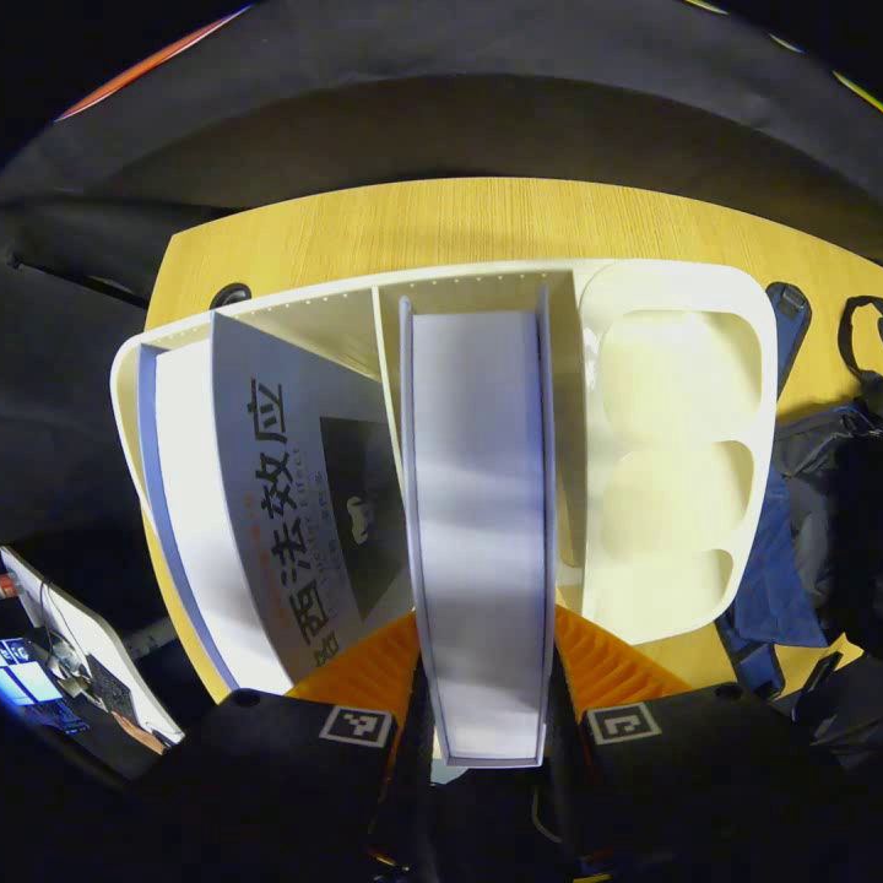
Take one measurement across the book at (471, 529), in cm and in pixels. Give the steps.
Physical size ≈ 3.9 cm
Edge pixels: (407, 533), (554, 526)
Size in pixels = sqrt((554 - 407)^2 + (533 - 526)^2) = 147 px
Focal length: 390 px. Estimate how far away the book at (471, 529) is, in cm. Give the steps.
Distance from the camera = focal length * physical size / size in pixels = 390 * 3.9 / 147 = 10.3 cm
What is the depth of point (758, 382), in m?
0.149
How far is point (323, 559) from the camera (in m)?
0.136
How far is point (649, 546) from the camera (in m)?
0.172
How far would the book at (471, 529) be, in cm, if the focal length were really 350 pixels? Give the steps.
Distance from the camera = focal length * physical size / size in pixels = 350 * 3.9 / 147 = 9.3 cm
